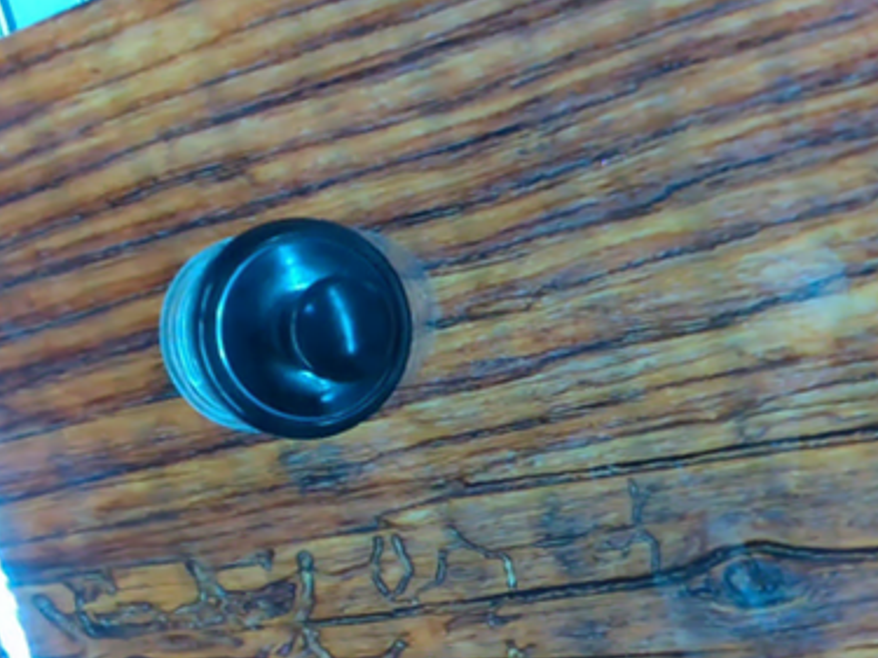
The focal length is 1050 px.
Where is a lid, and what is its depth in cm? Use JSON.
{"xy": [305, 314], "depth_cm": 26.8}
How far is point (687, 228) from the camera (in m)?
0.378
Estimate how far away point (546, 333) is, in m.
0.397
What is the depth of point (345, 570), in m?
0.433
